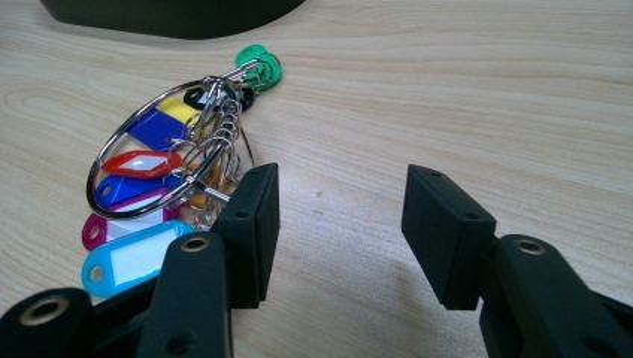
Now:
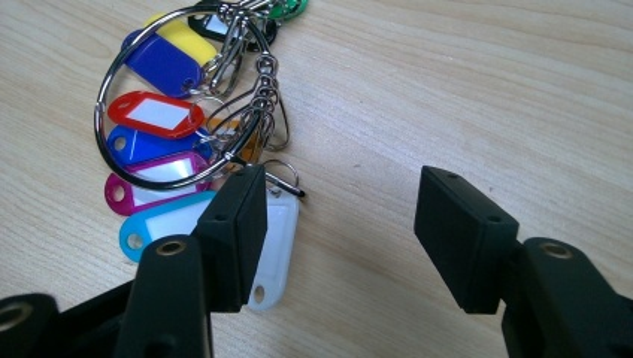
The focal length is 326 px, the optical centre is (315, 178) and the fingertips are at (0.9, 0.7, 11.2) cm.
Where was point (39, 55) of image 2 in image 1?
[64, 136]
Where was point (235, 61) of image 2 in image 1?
[214, 121]
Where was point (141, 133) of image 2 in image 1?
[125, 179]
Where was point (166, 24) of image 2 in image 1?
[165, 100]
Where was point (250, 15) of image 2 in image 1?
[225, 81]
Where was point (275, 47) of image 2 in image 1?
[251, 109]
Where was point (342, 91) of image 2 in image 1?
[308, 135]
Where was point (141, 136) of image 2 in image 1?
[124, 182]
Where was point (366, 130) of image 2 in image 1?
[330, 163]
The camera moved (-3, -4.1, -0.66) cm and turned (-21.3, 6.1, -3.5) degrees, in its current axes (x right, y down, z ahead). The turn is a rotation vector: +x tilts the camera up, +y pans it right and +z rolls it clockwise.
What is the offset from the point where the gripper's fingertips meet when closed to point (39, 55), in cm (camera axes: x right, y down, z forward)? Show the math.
Match in image 1: (64, 136)
Lens distortion: small
With the camera's turn undone = (64, 136) rotated by (21.3, -6.1, 3.5) degrees = (-34, -35)
Parallax in y = -35 - 55 = -90 px
Pixels from centre = -35 - 178 = -213 px
Depth = (focal length × move down - pixels from centre × move ahead) / parallax = (326 × (-4.1) - (-213) × (-0.66)) / (-90) = (-1336.6 - 140.58) / (-90) = -1477.18 / (-90) = 16.4 cm
Right of the camera ≈ -14.1 cm
Down from the camera ≈ -6.3 cm
Offset = (right, down, depth) - fingertips = (-14.1, -6.3, 16.4) - (0.9, 0.7, 11.2) = (-15.0, -7.0, 5.2) cm
Would the fingertips close on that exact spot? no
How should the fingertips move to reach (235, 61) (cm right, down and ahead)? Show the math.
Match in image 1: (214, 121)
Lens distortion: small
With the camera's turn undone = (214, 121) rotated by (21.3, -6.1, 3.5) degrees = (163, -35)
Parallax in y = -35 - 61 = -96 px
Pixels from centre = -35 - 178 = -213 px
Depth = (focal length × move down - pixels from centre × move ahead) / parallax = (326 × (-4.1) - (-213) × (-0.66)) / (-96) = (-1336.6 - 140.58) / (-96) = -1477.18 / (-96) = 15.4 cm
Right of the camera = (x - centre x) × depth / focal length = (235 - 315) × 15.4 / 326 = -3.8 cm
Down from the camera = (y - centre y) × depth / focal length = (61 - 178) × 15.4 / 326 = -5.5 cm
Offset = (right, down, depth) - fingertips = (-3.8, -5.5, 15.4) - (0.9, 0.7, 11.2) = (-4.7, -6.2, 4.2) cm
Would the fingertips close on that exact spot? no
